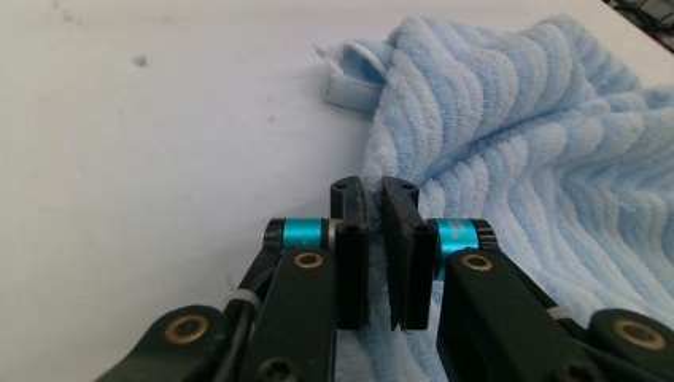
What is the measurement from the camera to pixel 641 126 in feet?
0.513

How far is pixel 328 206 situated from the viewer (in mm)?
128

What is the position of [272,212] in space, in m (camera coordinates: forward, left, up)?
(0.119, 0.022, -0.008)

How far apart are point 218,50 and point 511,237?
0.148 meters

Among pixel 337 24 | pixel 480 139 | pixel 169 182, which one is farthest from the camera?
pixel 337 24

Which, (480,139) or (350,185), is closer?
(350,185)

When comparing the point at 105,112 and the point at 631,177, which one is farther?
the point at 631,177

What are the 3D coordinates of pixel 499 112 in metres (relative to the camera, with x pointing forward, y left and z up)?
(0.138, -0.066, 0.031)

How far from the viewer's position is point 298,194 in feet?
0.414

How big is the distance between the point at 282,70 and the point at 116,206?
95mm

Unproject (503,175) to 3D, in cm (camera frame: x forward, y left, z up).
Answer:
(13.6, -6.6, 0.6)

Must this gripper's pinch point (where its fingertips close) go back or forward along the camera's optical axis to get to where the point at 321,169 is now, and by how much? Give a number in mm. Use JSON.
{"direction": "forward", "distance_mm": 24}

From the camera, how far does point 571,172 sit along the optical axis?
6.14 inches

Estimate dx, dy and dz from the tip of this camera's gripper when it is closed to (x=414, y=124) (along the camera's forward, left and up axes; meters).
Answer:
(0.005, -0.016, 0.029)

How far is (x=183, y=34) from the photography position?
6.20 inches

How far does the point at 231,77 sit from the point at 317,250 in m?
0.109

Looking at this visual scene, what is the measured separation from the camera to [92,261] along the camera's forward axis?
0.308ft

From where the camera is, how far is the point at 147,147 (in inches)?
4.68

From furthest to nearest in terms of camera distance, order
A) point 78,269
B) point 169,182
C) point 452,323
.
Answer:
point 169,182
point 78,269
point 452,323

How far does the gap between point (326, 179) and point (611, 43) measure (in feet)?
1.291

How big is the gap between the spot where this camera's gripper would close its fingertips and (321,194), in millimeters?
24

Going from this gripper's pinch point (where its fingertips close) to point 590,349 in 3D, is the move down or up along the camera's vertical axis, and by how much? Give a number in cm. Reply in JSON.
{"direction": "down", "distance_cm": 1.7}

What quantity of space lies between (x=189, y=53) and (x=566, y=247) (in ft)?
0.581

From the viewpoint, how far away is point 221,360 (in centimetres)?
5.1

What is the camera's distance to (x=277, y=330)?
0.174ft

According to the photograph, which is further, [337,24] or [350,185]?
[337,24]
